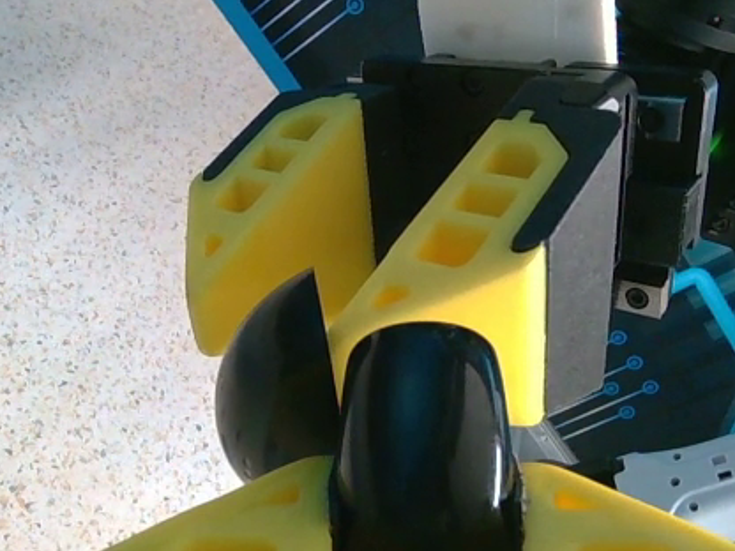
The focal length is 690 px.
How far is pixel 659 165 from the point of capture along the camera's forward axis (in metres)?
0.153

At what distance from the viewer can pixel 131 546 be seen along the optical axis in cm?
7.1

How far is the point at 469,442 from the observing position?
0.240 feet

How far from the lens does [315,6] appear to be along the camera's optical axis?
0.678 metres

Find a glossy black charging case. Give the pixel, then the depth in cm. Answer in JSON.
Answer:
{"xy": [424, 498], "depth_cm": 7.0}

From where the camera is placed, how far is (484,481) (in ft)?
0.235

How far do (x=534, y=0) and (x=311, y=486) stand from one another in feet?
0.418

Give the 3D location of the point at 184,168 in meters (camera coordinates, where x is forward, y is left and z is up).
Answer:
(0.489, 0.127, 0.075)

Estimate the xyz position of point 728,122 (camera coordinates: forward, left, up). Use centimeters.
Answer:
(22.9, -12.6, 5.3)

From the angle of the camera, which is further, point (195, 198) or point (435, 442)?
point (195, 198)

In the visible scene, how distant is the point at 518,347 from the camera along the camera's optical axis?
11.0 cm

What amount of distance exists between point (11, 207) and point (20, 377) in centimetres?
9.2

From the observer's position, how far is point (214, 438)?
1.306ft

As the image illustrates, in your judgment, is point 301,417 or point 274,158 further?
point 274,158

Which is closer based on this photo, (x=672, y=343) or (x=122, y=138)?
(x=122, y=138)

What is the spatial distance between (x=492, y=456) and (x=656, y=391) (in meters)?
0.754

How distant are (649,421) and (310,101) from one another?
2.377 feet

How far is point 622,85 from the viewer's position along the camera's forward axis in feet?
0.452
